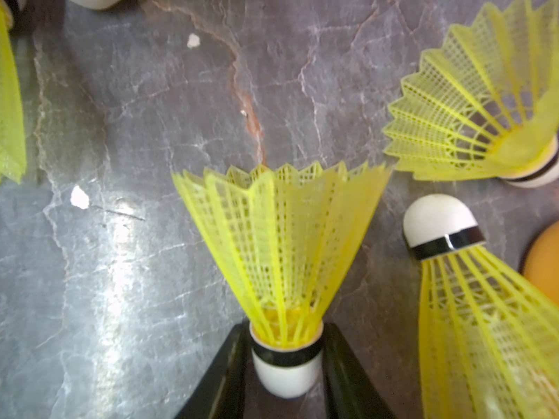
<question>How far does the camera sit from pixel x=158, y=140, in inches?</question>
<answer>4.0</answer>
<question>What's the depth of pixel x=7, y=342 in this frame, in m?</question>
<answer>0.088</answer>
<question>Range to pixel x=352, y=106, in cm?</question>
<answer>11.6</answer>
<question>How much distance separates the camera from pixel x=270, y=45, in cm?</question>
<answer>11.2</answer>
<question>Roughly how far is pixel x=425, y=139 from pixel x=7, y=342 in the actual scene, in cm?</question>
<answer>19.3</answer>
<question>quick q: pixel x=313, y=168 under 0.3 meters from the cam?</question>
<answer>yes</answer>
